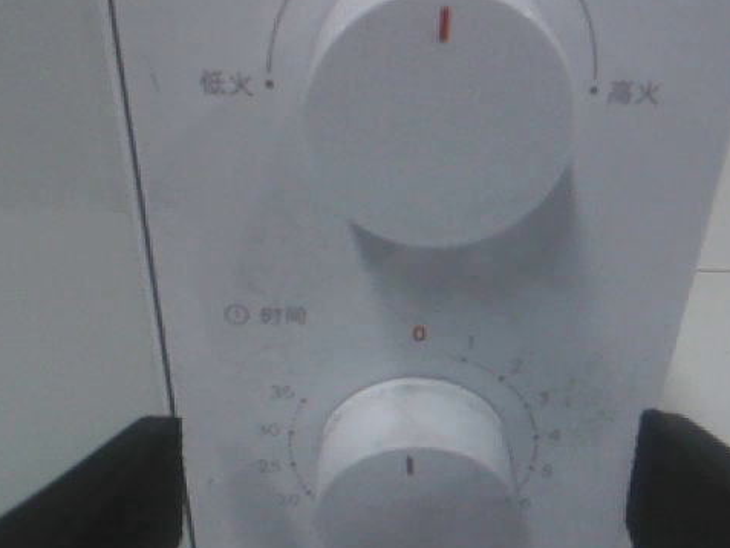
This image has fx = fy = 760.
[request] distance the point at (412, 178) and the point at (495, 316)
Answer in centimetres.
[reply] 3.9
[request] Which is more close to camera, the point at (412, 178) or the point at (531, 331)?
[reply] point at (412, 178)
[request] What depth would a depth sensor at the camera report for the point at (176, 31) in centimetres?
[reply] 11.4
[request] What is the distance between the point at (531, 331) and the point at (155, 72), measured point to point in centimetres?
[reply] 7.7
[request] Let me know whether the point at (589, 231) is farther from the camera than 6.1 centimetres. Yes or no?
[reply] yes
